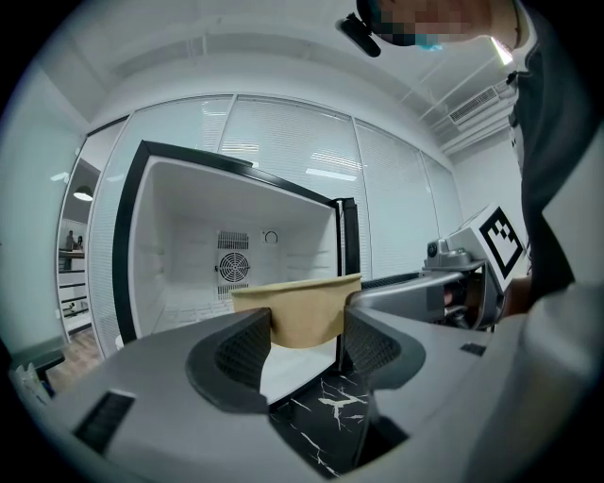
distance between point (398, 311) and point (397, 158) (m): 1.740
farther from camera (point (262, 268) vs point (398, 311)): point (262, 268)
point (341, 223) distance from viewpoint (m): 0.356
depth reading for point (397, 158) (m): 1.236
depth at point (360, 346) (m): 0.086
